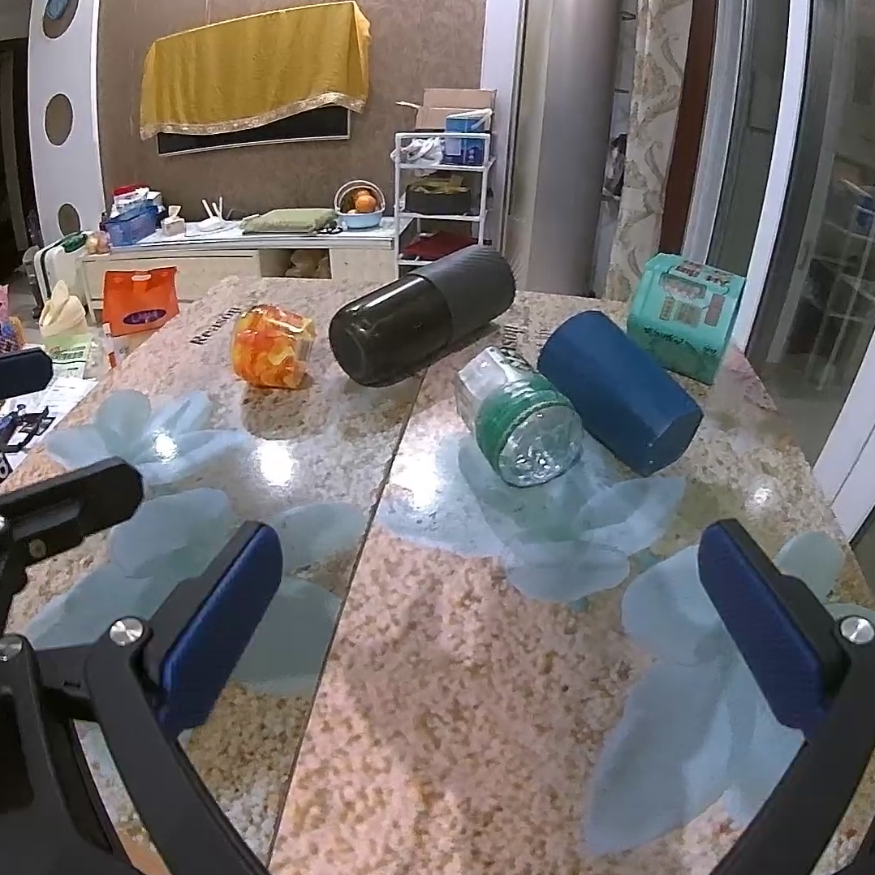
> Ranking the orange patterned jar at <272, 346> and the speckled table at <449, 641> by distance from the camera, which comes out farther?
the orange patterned jar
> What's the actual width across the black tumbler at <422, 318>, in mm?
77 mm
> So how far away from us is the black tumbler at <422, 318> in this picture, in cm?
40.2 cm
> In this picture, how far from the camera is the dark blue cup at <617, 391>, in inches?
13.0 in
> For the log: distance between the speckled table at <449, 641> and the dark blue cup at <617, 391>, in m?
0.194 m
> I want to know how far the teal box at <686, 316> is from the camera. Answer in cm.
40.3 cm
